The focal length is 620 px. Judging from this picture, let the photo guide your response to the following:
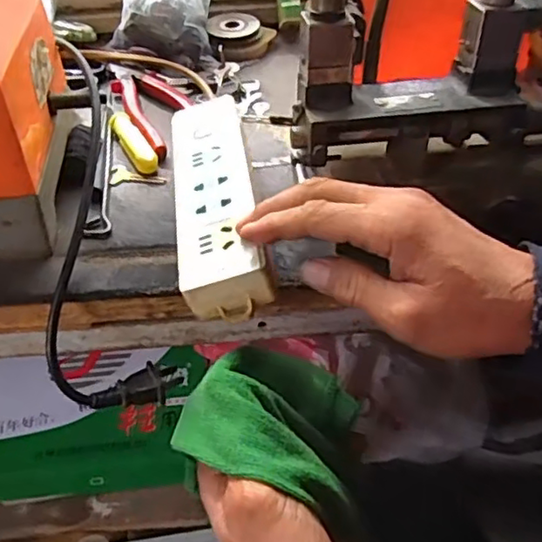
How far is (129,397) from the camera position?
1.290ft

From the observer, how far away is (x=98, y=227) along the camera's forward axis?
425mm

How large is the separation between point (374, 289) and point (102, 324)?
0.19m

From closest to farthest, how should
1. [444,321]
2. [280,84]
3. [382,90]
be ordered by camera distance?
[444,321], [382,90], [280,84]

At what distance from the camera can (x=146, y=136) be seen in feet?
1.60

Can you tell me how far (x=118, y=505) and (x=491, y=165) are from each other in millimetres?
517

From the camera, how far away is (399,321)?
0.985 ft

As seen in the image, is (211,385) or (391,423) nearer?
(211,385)

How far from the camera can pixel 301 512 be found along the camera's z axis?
0.30 metres

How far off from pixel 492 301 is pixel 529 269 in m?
0.03

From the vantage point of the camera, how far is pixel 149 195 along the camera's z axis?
0.46m

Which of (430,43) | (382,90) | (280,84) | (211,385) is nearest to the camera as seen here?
(211,385)

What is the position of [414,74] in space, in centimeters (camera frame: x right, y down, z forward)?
(11.2, -15.5, 48.8)

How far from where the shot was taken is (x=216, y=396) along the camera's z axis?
327mm

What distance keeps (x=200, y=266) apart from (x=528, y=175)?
21.6 cm

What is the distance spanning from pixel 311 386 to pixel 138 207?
18.3cm

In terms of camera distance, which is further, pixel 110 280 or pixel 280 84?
pixel 280 84

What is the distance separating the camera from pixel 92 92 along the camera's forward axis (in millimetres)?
425

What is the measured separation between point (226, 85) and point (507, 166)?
0.27m

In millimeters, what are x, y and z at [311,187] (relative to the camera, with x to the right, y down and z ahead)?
(21, -45, 334)

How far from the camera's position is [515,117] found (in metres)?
0.37

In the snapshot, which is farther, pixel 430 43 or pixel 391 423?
pixel 391 423

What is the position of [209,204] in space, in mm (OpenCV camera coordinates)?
(-40, -43, 395)
